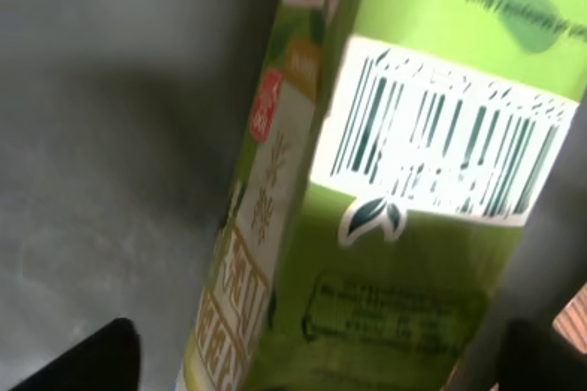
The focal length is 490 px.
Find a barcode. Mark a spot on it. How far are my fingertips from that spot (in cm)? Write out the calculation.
Where the fingertips would meet: at (306, 346), depth ≈ 9.5 cm
Barcode: at (444, 135), depth ≈ 6.3 cm
Ahead = object depth - fingertip depth = 6.3 - 9.5 = -3.2 cm
Right of the fingertips ≈ 1.8 cm
Down from the fingertips ≈ -3.9 cm
Distance = sqrt(ahead^2 + right^2 + down^2) = sqrt((-3.2)^2 + 1.8^2 + (-3.9)^2) = 5.4 cm
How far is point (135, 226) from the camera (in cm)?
12.0
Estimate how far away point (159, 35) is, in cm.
10.7
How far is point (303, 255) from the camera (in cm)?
6.5
